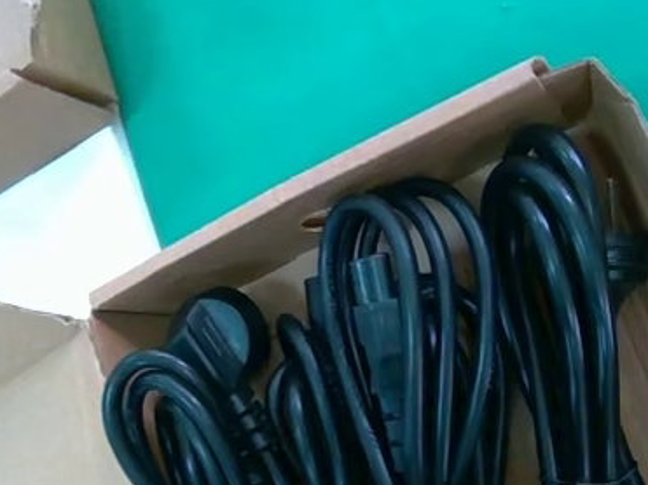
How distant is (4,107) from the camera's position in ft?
0.907

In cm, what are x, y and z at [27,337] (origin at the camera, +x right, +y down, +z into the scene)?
(-11.5, 3.7, 27.0)

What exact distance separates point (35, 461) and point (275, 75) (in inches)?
7.44

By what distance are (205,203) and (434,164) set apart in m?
0.117

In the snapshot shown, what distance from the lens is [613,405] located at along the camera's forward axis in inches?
7.21

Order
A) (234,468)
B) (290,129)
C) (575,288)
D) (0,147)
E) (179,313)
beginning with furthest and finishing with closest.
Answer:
(0,147) → (290,129) → (179,313) → (234,468) → (575,288)

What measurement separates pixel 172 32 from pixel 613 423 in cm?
24.0

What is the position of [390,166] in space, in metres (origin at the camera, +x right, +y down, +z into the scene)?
(0.021, -0.023, 0.211)

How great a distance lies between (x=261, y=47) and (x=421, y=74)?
0.238ft

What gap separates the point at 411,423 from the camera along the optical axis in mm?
192

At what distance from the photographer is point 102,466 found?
26.0 cm

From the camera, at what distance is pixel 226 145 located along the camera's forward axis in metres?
0.294

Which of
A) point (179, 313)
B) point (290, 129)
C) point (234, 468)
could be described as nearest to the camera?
point (234, 468)

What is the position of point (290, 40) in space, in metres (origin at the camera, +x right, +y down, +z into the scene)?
(-0.013, -0.081, 0.283)

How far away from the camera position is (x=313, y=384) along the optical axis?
0.229 m

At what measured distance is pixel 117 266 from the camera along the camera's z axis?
1.022 feet

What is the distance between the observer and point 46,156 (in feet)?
1.067

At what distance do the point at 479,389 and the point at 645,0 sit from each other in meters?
0.138

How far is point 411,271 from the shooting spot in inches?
7.60

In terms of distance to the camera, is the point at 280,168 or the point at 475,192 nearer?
the point at 475,192

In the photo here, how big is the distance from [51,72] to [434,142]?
16.0 cm

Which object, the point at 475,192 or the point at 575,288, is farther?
the point at 475,192
